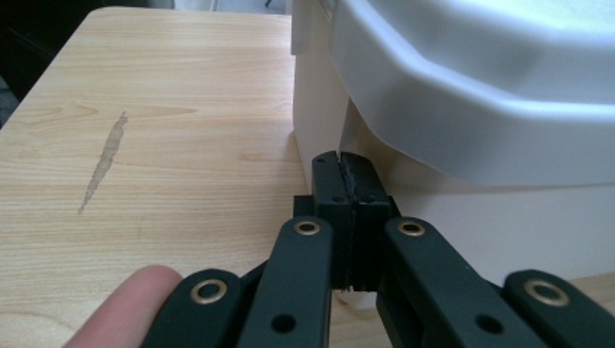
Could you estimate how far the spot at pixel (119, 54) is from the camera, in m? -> About 0.292 meters
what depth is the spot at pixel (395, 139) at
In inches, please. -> About 2.9 inches
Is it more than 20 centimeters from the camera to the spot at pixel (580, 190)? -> No
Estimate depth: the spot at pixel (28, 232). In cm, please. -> About 16.6 centimeters
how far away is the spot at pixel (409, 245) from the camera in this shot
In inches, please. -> About 2.7 inches
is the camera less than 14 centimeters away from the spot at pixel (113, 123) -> No
